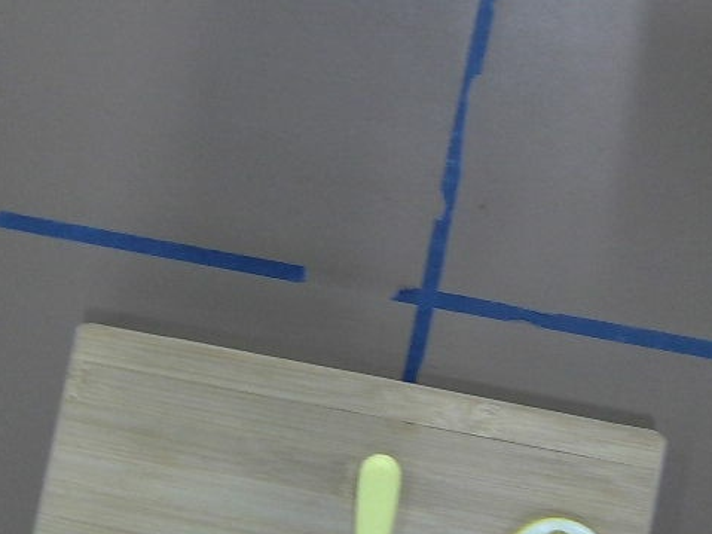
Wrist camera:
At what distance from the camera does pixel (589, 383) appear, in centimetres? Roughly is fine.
39 centimeters
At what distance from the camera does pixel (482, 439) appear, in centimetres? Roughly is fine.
37 centimeters
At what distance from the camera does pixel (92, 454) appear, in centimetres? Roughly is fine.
39 centimeters
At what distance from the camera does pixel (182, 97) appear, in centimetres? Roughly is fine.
40 centimeters
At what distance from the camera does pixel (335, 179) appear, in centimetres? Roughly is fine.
40 centimeters
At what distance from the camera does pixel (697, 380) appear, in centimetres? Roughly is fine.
38 centimeters
